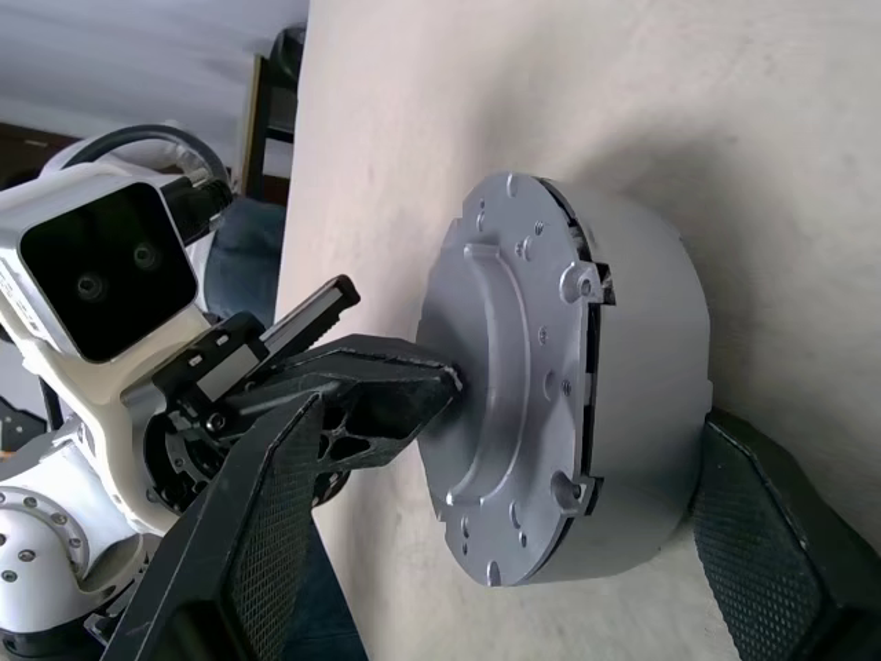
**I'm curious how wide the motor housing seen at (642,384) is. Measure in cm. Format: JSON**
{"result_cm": 4.7}

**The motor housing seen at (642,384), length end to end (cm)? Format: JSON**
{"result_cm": 7.0}

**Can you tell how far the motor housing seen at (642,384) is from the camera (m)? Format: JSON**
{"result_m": 0.085}

